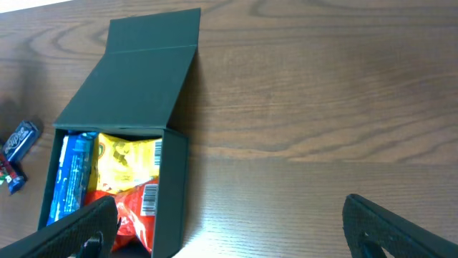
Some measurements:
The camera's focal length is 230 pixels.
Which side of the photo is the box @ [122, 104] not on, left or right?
right
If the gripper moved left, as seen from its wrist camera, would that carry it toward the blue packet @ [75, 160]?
yes
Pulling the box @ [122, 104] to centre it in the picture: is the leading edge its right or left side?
right
